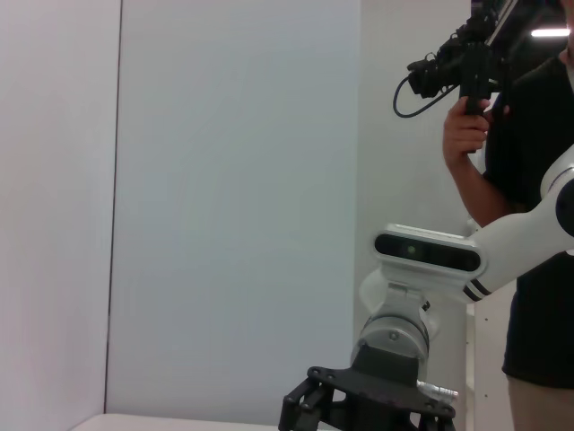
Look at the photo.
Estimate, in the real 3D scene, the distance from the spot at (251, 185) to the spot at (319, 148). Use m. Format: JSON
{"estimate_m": 0.119}
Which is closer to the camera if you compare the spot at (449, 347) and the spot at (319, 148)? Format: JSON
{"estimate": "spot at (319, 148)"}
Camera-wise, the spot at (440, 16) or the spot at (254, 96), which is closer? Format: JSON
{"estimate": "spot at (254, 96)"}
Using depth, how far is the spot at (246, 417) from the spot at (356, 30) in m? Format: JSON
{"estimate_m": 0.610}
